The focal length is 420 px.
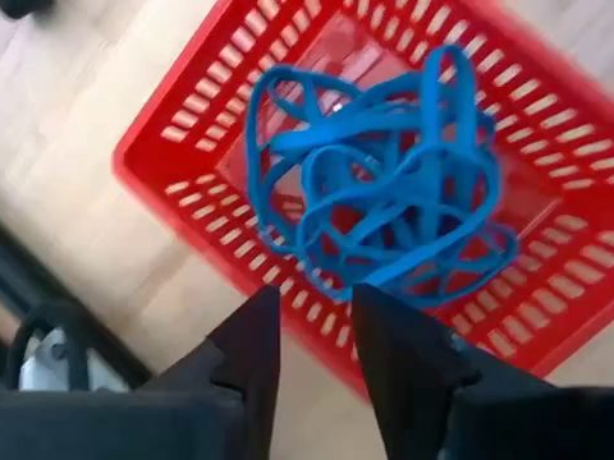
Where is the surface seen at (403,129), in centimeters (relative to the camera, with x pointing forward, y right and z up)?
(15.7, 3.5, 3.7)

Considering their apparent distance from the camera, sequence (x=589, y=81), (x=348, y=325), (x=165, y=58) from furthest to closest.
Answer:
(x=165, y=58), (x=348, y=325), (x=589, y=81)

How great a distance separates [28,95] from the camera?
0.20m

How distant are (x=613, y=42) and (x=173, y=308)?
0.723 feet

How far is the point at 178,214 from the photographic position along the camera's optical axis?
0.14 meters

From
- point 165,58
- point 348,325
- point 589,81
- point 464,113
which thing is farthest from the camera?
point 165,58

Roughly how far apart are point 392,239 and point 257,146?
68 millimetres

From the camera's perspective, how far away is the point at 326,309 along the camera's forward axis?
0.16m

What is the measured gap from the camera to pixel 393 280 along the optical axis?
0.15m

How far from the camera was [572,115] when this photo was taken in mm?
130

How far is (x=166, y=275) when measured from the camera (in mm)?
205

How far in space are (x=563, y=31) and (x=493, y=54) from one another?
0.06 metres

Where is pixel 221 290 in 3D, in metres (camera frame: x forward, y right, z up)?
(0.203, -0.042, -0.030)

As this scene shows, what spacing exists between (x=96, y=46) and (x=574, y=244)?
22.1 centimetres

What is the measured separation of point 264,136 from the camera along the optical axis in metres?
0.18

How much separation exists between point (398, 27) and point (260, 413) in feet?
0.47

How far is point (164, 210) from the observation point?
0.14m

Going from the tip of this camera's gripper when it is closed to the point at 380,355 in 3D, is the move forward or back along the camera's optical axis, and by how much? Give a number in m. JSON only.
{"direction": "back", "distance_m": 0.029}

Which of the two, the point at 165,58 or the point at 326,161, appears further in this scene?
the point at 165,58

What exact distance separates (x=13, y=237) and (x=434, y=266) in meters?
0.21

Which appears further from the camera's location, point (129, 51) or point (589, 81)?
point (129, 51)

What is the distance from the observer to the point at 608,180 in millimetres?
143

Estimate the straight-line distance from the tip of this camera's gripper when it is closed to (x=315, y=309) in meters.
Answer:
0.05

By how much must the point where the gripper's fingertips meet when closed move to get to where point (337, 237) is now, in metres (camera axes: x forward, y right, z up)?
(0.040, 0.009, 0.018)

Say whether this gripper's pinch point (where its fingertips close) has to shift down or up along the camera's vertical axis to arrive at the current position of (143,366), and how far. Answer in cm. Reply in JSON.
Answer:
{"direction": "down", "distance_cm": 5.2}

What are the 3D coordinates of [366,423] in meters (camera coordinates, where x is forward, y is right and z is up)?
(0.203, 0.029, -0.095)

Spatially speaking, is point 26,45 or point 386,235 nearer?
point 386,235
